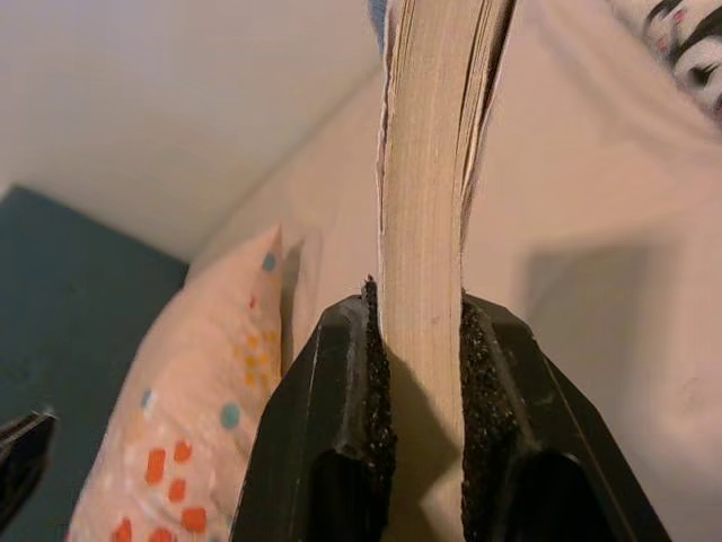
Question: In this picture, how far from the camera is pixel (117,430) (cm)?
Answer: 60.6 centimeters or so.

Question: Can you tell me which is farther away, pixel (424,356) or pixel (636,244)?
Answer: My answer is pixel (636,244).

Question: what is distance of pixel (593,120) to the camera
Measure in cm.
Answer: About 45.0 centimeters.

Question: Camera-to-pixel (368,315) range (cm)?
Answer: 8.2 centimeters from the camera.

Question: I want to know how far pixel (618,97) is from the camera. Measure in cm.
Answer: About 43.9 centimeters from the camera.

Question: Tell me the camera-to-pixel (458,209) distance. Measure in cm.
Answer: It's roughly 7.9 centimeters from the lens.

